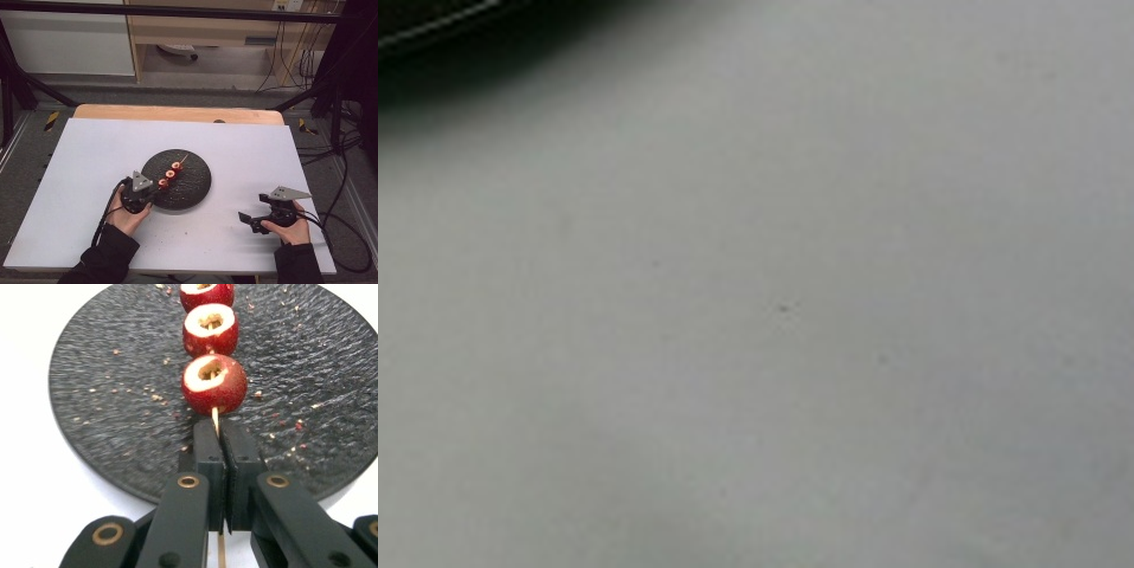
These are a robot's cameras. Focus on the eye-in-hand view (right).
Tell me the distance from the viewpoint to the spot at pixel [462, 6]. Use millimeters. About 184 mm.
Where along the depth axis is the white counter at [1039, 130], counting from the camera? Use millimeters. The white counter at [1039, 130] sits about 182 mm away.
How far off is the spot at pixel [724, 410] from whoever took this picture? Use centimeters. I'd say 14.9 cm.
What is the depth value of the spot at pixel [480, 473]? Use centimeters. Approximately 14.4 cm.
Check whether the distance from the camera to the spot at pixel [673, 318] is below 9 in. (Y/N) Y
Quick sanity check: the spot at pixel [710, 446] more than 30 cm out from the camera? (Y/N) N
